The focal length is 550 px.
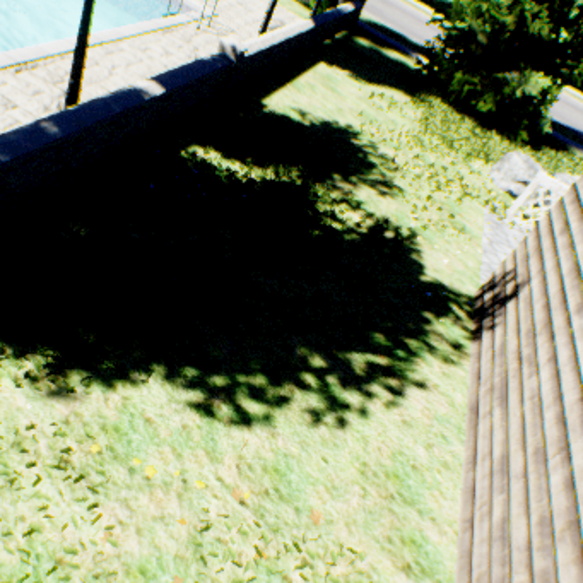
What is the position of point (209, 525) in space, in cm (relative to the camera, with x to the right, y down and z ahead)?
(-66, 188, 412)

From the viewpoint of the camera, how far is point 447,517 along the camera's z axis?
18.0ft

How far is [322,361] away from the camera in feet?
21.3

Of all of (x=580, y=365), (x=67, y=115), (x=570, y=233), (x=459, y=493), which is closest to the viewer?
(x=580, y=365)

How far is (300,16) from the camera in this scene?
65.9ft

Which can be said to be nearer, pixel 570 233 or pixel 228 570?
pixel 228 570

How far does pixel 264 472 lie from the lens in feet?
15.9

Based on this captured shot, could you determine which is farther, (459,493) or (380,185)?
(380,185)

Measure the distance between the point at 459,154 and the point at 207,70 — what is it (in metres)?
8.28

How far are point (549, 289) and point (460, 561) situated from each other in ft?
11.6

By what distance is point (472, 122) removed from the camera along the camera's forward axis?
61.9ft

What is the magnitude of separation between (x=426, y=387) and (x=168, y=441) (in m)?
3.67

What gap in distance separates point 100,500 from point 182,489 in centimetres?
70

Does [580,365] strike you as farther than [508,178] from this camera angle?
No

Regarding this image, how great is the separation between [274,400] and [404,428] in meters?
1.62

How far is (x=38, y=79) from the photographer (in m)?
8.62

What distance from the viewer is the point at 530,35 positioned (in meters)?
17.6

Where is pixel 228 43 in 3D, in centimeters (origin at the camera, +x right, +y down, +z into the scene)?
(-124, -443, 1067)

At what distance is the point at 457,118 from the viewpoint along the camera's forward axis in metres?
18.5

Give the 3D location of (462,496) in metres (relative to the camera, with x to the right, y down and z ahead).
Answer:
(1.77, 2.18, 5.76)

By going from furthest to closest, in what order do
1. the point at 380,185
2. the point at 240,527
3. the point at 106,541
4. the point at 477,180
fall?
the point at 477,180 → the point at 380,185 → the point at 240,527 → the point at 106,541

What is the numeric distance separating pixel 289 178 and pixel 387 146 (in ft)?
14.9

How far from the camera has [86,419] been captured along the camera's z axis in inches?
173
